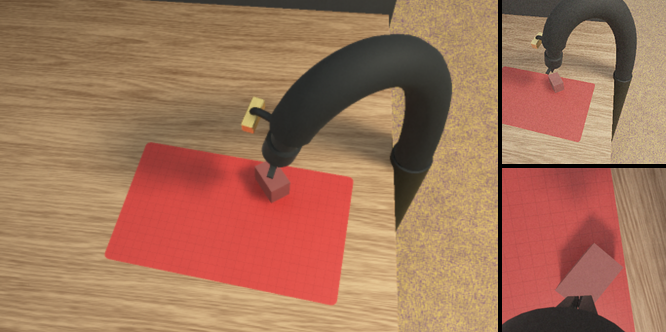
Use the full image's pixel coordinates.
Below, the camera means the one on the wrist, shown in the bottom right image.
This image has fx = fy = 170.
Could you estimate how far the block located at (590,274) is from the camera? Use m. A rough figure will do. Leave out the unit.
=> 0.20
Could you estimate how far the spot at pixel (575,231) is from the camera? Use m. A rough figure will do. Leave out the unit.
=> 0.25
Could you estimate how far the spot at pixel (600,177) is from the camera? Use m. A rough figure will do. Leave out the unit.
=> 0.25
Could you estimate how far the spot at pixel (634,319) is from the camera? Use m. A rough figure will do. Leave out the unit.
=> 0.25
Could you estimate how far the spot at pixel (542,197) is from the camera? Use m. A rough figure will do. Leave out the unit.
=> 0.25
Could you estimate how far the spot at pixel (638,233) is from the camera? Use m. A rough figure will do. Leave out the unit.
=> 0.25
